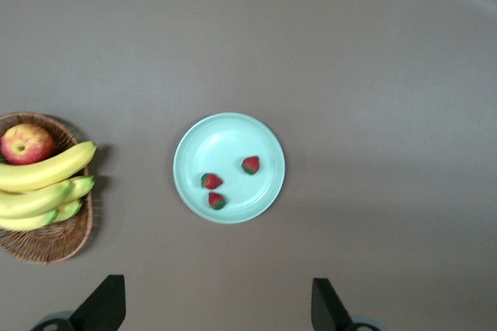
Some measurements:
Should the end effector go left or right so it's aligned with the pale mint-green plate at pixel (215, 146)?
left
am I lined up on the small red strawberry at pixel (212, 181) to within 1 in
nope
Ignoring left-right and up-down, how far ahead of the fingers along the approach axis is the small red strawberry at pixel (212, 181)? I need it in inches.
approximately 16.3 in
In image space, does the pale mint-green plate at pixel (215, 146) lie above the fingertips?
yep
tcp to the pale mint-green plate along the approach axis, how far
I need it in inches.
approximately 16.9 in
